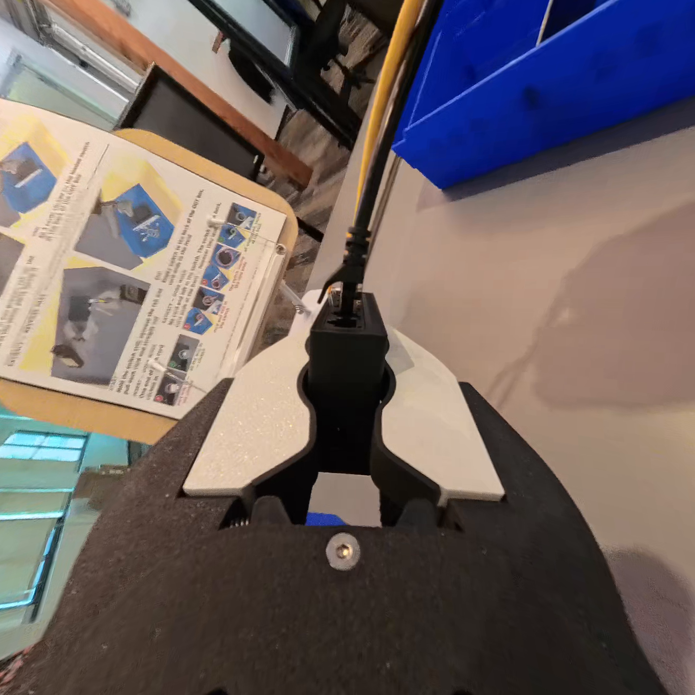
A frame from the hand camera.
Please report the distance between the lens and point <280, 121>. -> Somewhere near 449.9 cm.
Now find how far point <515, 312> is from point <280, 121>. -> Roughly 559.8 cm in a straight line.
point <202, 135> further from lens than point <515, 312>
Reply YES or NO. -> YES.
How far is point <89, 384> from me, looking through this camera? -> I'd estimate 31.5 cm.
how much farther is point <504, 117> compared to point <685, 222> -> The gap is 6.7 cm.
